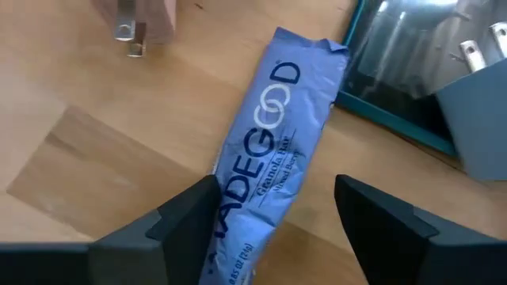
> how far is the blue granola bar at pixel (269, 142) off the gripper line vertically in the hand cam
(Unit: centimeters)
up 2.1
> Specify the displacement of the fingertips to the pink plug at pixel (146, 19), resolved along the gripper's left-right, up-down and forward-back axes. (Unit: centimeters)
left 5.4, then up 6.7, then forward 1.8
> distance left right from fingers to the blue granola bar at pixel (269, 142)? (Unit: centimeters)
left 0.4
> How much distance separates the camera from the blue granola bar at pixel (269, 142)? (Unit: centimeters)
9.9
